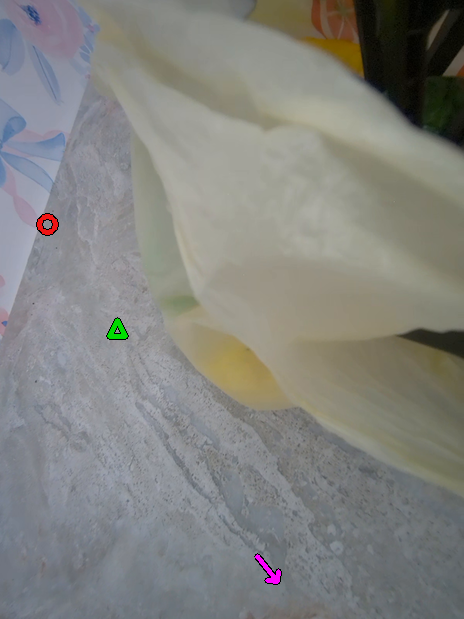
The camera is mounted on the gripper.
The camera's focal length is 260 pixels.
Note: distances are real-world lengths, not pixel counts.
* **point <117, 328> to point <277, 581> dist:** 21.2 centimeters
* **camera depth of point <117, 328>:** 25.1 centimeters
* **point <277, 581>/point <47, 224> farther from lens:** Point <47, 224>
